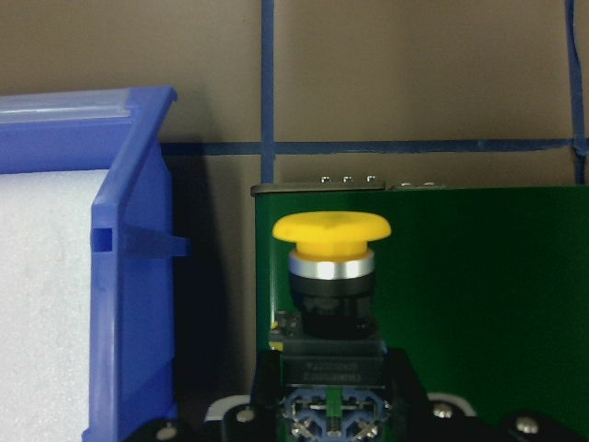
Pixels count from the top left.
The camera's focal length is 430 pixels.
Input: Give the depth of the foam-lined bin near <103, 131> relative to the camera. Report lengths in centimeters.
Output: 26.5 cm
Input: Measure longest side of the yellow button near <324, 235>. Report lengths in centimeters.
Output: 4.0 cm
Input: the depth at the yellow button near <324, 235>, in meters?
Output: 0.141 m
